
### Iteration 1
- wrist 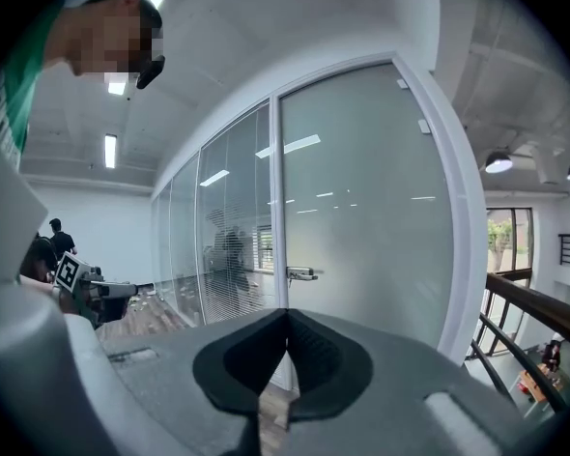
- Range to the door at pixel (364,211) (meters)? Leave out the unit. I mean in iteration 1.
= 0.604

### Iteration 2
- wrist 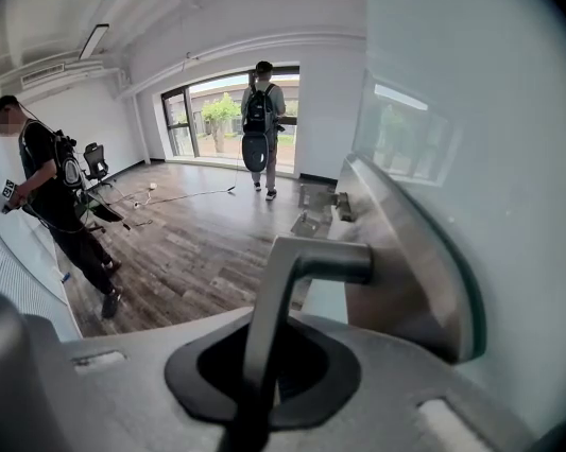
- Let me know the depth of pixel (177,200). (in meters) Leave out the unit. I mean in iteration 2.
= 1.872
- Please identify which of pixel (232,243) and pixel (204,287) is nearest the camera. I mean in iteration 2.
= pixel (204,287)
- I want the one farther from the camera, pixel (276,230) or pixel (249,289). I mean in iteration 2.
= pixel (276,230)
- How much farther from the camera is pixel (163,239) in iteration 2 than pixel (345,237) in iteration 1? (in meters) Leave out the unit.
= 0.672
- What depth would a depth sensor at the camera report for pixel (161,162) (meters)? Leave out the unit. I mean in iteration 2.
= 3.065
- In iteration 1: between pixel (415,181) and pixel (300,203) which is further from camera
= pixel (300,203)
